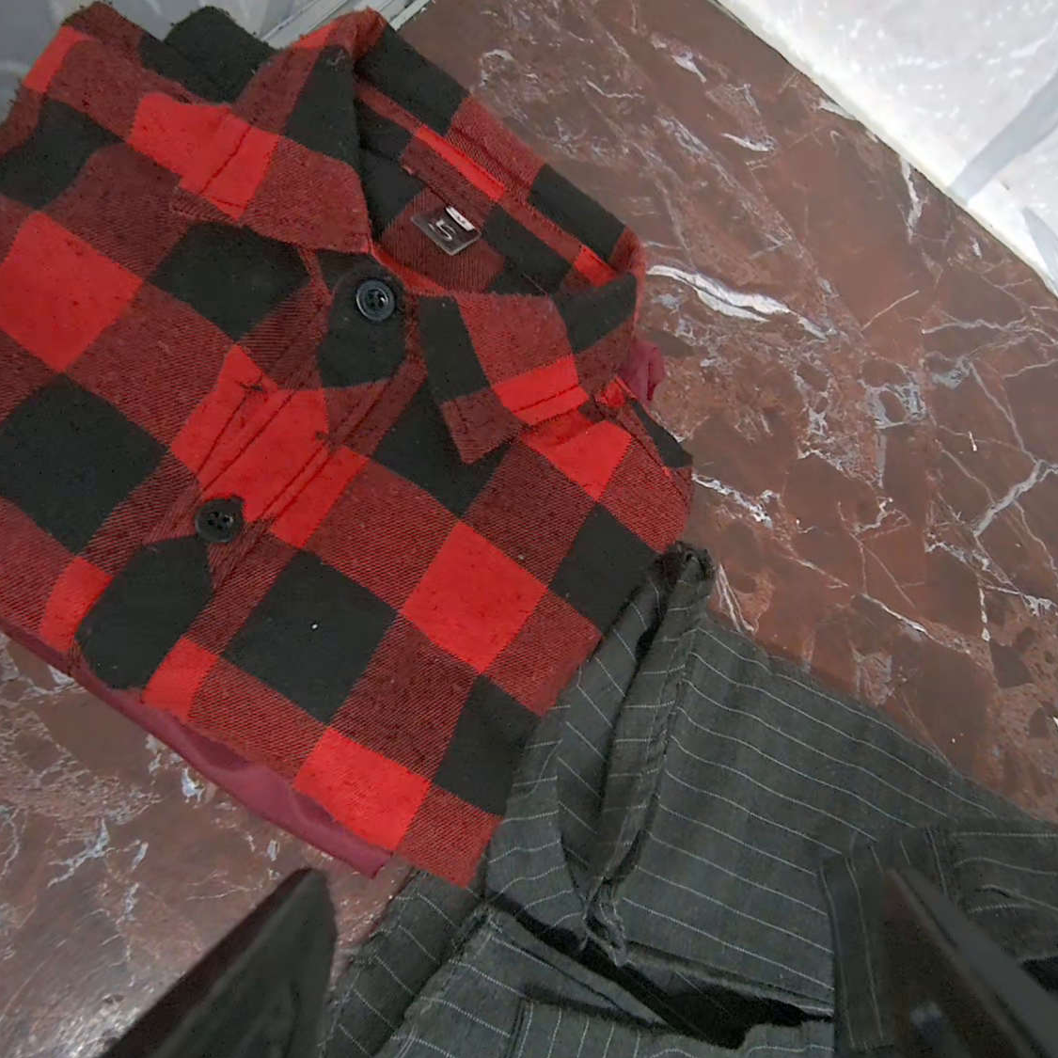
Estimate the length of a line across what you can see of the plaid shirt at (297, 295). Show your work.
Real size: about 23.5 cm
Opposite edges: (58, 652), (445, 75)
Size in pixels = sqrt((445 - 58)^2 + (652 - 75)^2) = 695 px
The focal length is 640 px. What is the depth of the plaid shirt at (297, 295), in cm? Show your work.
Distance = focal length * real size / size in pixels = 640 * 23.5 / 695 = 21.6 cm
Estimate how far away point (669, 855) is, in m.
0.253
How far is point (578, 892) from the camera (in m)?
0.252
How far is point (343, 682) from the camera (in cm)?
19.6
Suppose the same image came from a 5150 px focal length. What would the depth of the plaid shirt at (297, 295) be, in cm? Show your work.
Distance = focal length * real size / size in pixels = 5150 * 23.5 / 695 = 174.1 cm
